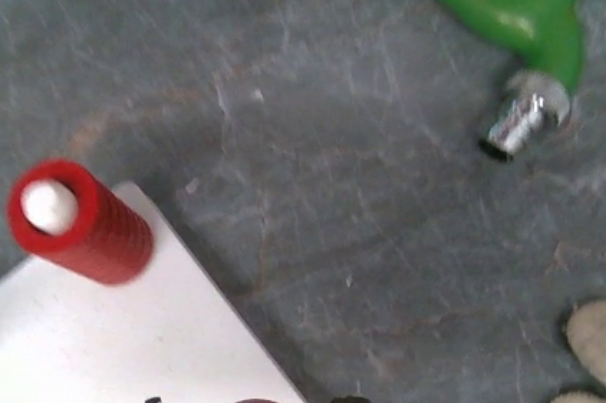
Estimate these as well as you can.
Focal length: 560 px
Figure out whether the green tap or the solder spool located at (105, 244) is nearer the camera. the solder spool
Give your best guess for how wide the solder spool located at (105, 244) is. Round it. 3 cm
